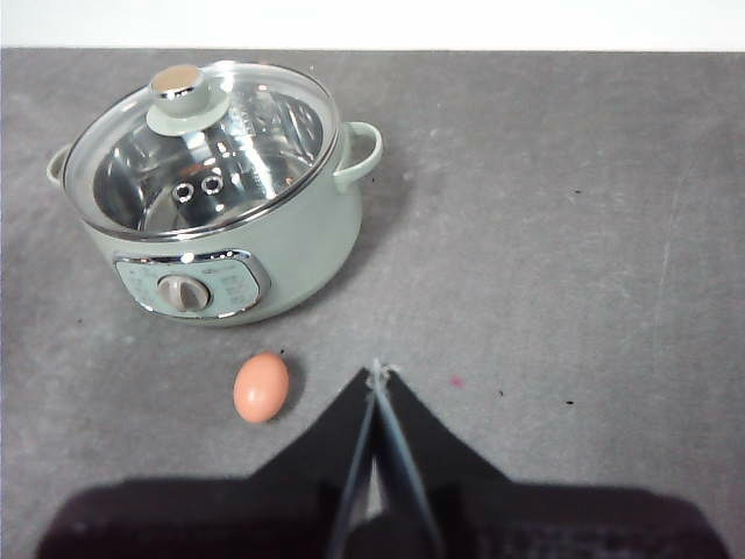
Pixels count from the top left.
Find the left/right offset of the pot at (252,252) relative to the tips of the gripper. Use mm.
100 mm to the left.
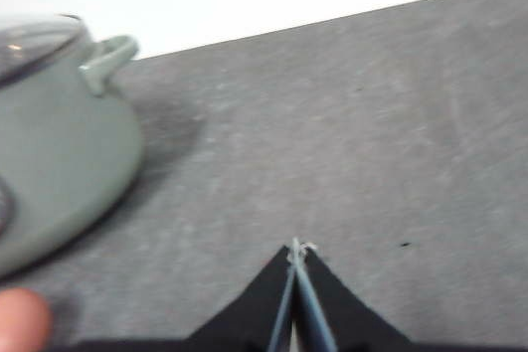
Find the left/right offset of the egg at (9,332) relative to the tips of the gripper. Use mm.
164 mm to the left.
